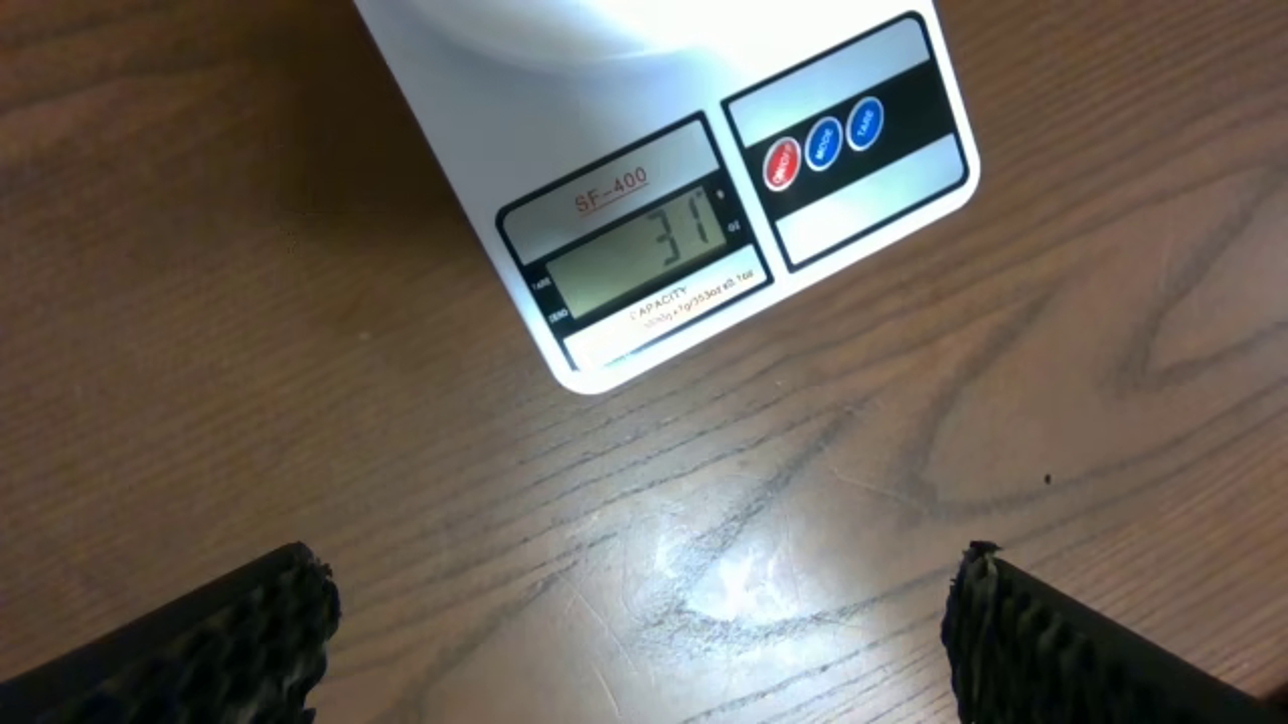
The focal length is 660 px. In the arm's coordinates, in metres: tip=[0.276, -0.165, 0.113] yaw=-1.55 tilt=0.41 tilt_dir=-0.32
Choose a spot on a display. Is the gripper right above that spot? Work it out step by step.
Display: pixel (673, 234)
Where the gripper would land: (593, 440)
Offset right in the picture ≈ 0.021 m
Offset up in the picture ≈ 0.065 m
Picture right, in the arm's axes = (cos(yaw), sin(yaw)) = (cos(-1.55), sin(-1.55)) = (0.021, -1.000)
Picture up, in the arm's axes = (-sin(yaw), cos(yaw)) = (1.000, 0.021)
Move = offset right × picture right + offset up × picture up = 0.021 × (0.021, -1.000) + 0.065 × (1.000, 0.021) = (0.065, -0.020) m
New position = tip + move = (0.276, -0.165) + (0.065, -0.020) = (0.341, -0.185) m
Length of the move = √(0.065² + (-0.020)²) = 0.068 m
Lined up (within 0.02 m)? 0.068 ≥ 0.02, so no
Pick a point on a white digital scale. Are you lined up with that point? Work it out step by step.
White digital scale: pixel (695, 147)
Where the gripper would land: (593, 440)
Offset right in the picture ≈ 0.027 m
Offset up in the picture ≈ 0.089 m
Picture right, in the arm's axes = (cos(yaw), sin(yaw)) = (cos(-1.55), sin(-1.55)) = (0.021, -1.000)
Picture up, in the arm's axes = (-sin(yaw), cos(yaw)) = (1.000, 0.021)
Move = offset right × picture right + offset up × picture up = 0.027 × (0.021, -1.000) + 0.089 × (1.000, 0.021) = (0.090, -0.025) m
New position = tip + move = (0.276, -0.165) + (0.090, -0.025) = (0.366, -0.190) m
Length of the move = √(0.090² + (-0.025)²) = 0.093 m
Lined up (within 0.02 m)? 0.093 ≥ 0.02, so no
